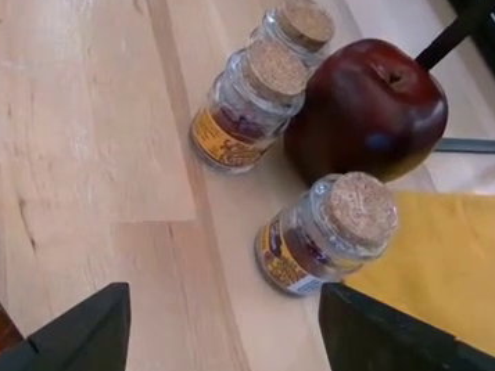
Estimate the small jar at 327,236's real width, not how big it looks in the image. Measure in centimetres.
3.7 cm
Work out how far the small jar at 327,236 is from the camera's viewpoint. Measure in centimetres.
17.7 cm
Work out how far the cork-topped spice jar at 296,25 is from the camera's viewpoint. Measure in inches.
8.4 in
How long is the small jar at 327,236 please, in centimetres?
6.6 cm
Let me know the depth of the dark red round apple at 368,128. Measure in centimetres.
19.7 cm
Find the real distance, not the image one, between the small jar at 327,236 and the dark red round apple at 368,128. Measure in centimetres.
5.7 cm
